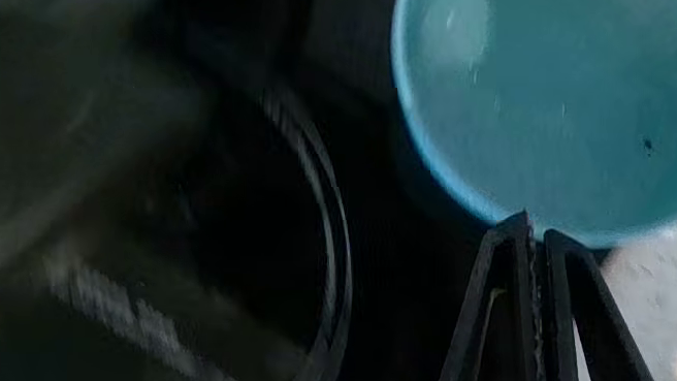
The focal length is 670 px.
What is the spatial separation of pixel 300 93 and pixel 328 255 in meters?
0.059

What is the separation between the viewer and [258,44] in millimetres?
256

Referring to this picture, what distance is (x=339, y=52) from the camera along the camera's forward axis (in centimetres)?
25.5

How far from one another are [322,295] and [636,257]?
112 millimetres

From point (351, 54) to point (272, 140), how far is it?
0.141 ft

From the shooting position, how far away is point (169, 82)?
0.254 meters

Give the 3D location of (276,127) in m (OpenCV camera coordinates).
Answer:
(-0.020, -0.022, 0.250)

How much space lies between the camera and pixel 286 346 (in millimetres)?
232

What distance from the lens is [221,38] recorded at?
0.256m

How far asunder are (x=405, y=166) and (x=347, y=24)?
0.185 feet

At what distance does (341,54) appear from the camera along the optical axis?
0.255 metres

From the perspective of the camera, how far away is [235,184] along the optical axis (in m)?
0.245

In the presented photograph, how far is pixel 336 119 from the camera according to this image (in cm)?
25.0

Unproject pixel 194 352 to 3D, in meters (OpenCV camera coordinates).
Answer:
(-0.047, 0.055, 0.232)

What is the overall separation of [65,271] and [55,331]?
0.020m

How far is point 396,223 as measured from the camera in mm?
241

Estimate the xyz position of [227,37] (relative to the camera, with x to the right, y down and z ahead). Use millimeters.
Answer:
(-37, -53, 256)
